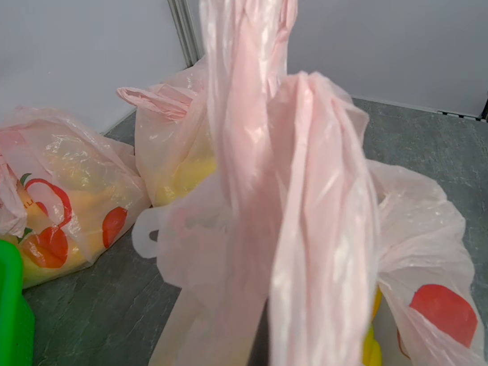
From fingertips to the pink plastic bag @ (39, 184), what's the distance, in centimeters? Roughly is fine.
39
